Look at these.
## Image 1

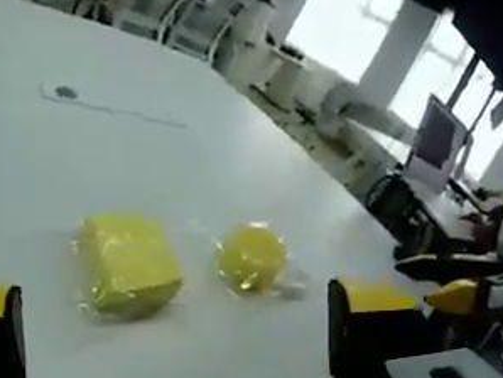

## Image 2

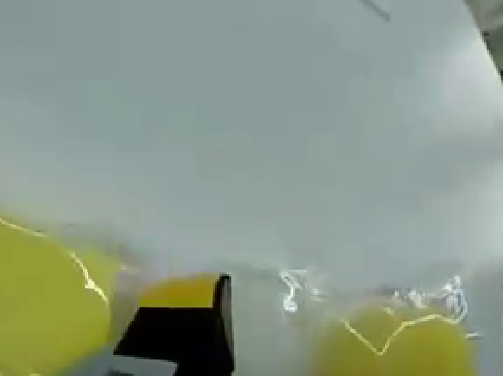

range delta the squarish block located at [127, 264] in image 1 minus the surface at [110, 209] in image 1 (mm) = -99
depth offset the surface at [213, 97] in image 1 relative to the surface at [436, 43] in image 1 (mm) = -3329
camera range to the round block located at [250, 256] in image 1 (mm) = 408
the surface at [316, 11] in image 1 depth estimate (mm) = 5249
